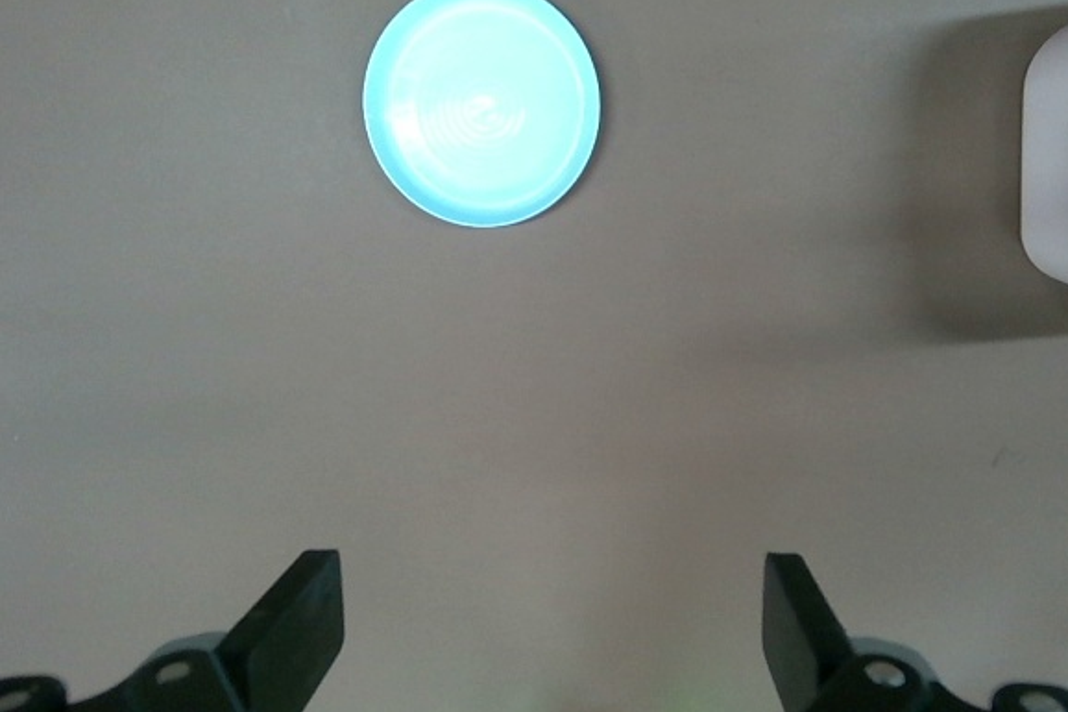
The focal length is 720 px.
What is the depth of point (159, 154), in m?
0.588
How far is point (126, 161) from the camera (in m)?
0.590
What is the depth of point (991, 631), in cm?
65.6
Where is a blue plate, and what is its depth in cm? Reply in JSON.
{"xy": [483, 87], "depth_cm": 56.2}
